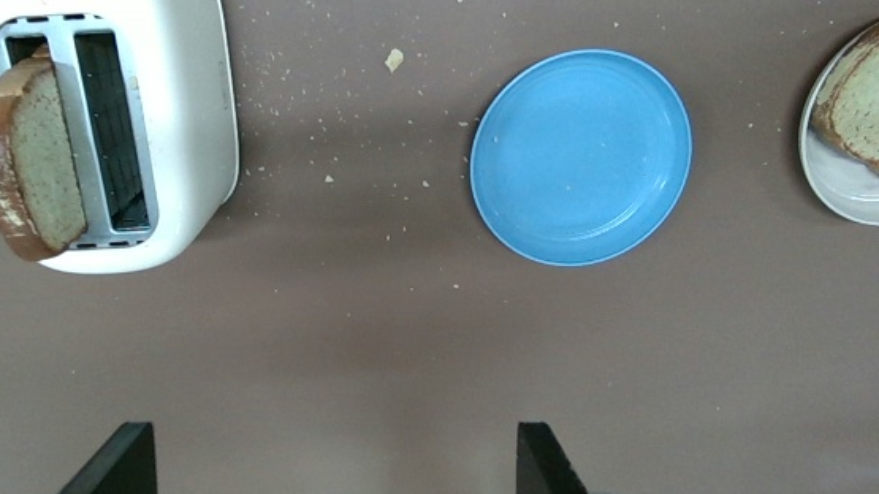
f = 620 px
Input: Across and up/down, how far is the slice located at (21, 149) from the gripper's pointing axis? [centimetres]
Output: Left 18.4 cm, up 7.7 cm.
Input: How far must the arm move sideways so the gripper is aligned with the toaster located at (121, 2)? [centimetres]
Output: Left 14.2 cm.
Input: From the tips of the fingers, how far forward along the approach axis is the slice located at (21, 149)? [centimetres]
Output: 17.4 cm.
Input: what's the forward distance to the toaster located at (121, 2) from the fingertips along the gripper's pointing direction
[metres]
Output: 0.213 m.
